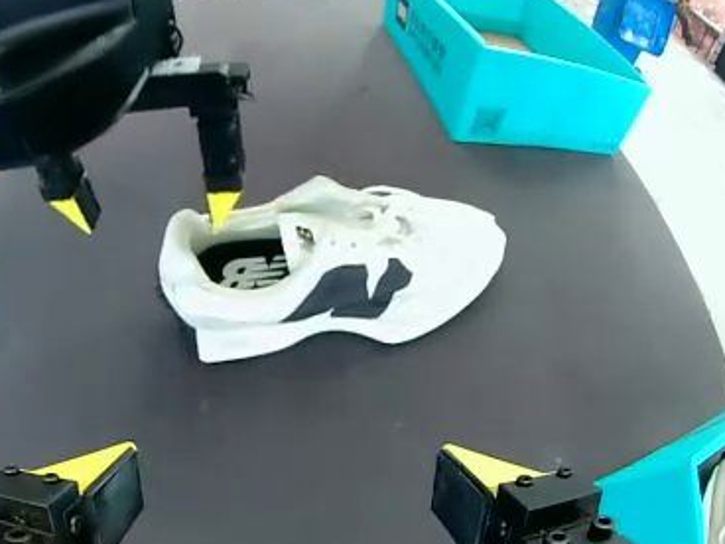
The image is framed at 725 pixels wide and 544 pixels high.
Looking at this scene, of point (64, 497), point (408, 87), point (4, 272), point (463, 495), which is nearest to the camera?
point (64, 497)

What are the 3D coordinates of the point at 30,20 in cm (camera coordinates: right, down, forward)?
(-11.4, -9.7, 9.4)

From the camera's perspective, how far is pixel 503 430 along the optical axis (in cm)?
31.6

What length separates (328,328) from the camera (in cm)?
32.0

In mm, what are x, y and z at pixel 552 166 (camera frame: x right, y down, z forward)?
(261, -143, 510)

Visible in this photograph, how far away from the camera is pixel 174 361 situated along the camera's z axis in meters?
0.308

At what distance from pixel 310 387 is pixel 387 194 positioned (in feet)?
0.538

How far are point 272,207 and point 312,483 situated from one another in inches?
8.15

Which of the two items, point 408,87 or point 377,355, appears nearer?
point 377,355

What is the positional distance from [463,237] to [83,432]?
1.149 feet

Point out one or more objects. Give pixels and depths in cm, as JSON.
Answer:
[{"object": "white shoe", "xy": [365, 276], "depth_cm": 29.0}]

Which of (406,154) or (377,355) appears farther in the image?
(406,154)

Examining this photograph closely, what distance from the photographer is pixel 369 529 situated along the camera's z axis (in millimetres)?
262

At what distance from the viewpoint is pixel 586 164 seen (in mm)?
530

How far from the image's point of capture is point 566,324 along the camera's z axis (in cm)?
38.0

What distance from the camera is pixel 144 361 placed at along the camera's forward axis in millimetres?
304

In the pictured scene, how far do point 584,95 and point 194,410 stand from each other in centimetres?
56.6

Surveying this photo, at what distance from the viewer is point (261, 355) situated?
32.3 centimetres
